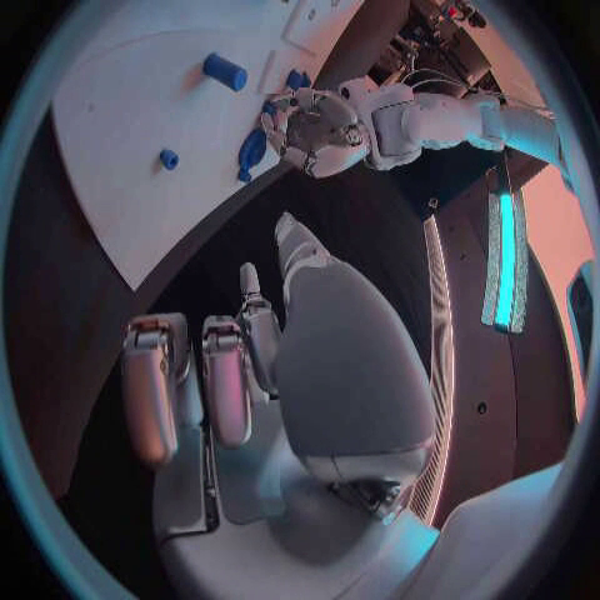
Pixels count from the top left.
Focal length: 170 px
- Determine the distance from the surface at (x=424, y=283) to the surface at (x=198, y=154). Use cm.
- About 248.3 cm, straight-line.
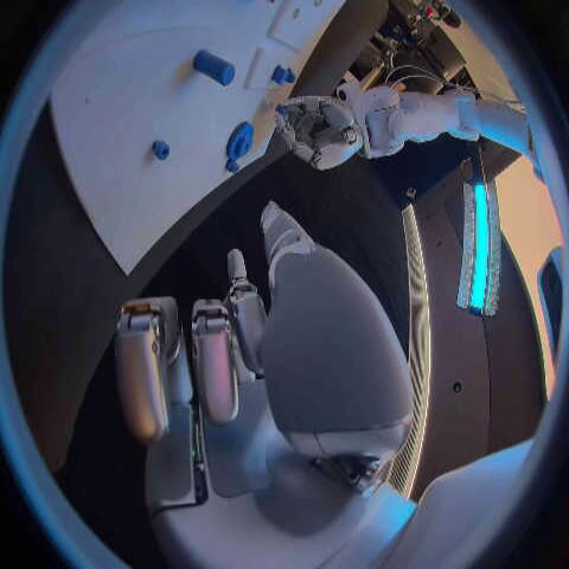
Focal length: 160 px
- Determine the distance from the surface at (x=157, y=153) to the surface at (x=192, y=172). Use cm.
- About 9.5 cm, straight-line.
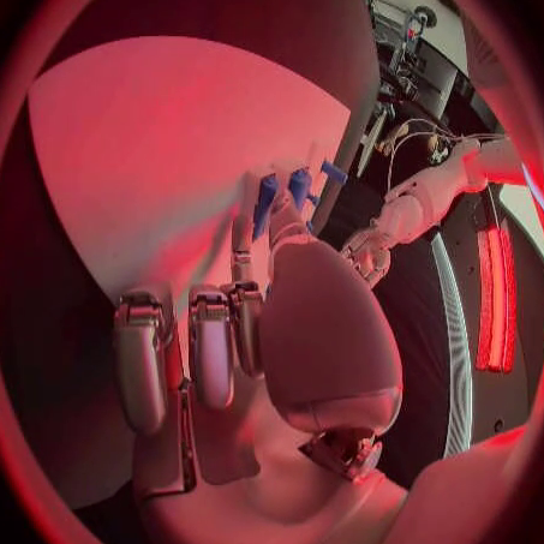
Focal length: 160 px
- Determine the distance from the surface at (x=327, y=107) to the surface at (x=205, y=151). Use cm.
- About 17.5 cm, straight-line.
